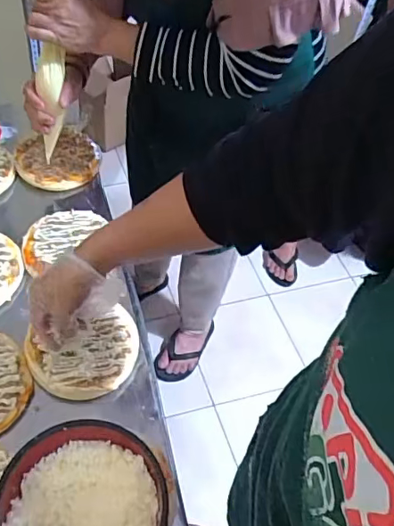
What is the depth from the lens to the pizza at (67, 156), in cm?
89.8
